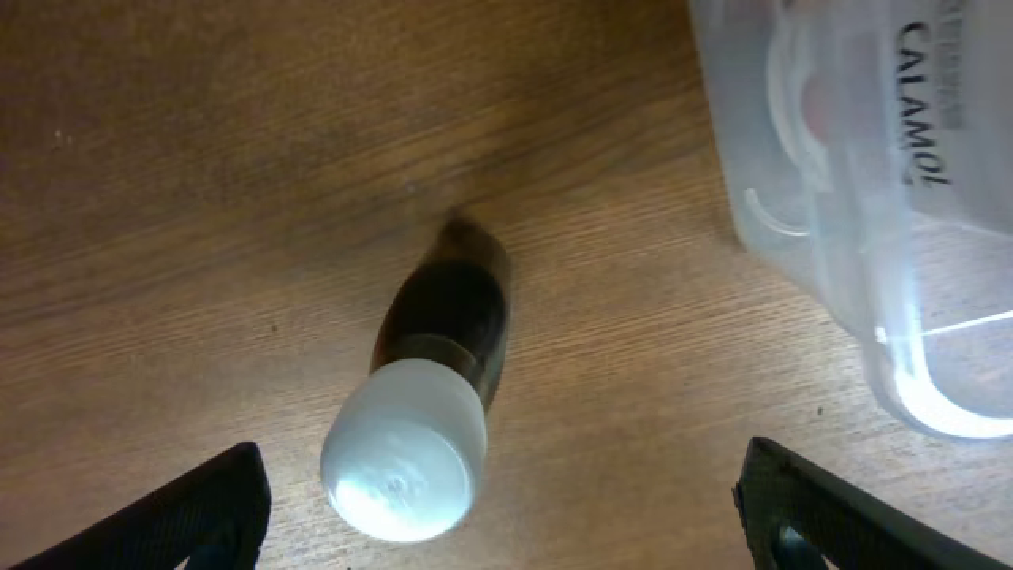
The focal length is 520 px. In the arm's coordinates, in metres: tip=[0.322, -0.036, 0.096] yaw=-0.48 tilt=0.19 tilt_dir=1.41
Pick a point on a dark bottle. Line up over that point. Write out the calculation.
Dark bottle: pixel (402, 456)
Going straight down, the gripper lands at: (523, 298)
Offset right in the image: about -0.017 m
Offset up in the image: about 0.003 m
Image right, in the arm's axes = (cos(yaw), sin(yaw)) = (cos(-0.48), sin(-0.48)) = (0.887, -0.462)
Image up, in the arm's axes = (-sin(yaw), cos(yaw)) = (0.462, 0.887)
Move = offset right * image right + offset up * image up = -0.017 * (0.887, -0.462) + 0.003 * (0.462, 0.887) = (-0.014, 0.011) m
Target = tip + move = (0.322, -0.036) + (-0.014, 0.011) = (0.308, -0.025) m
Length of the move = sqrt((-0.014)^2 + 0.011^2) = 0.018 m
Lined up already (within 0.02 m)? 0.018 < 0.02, so yes
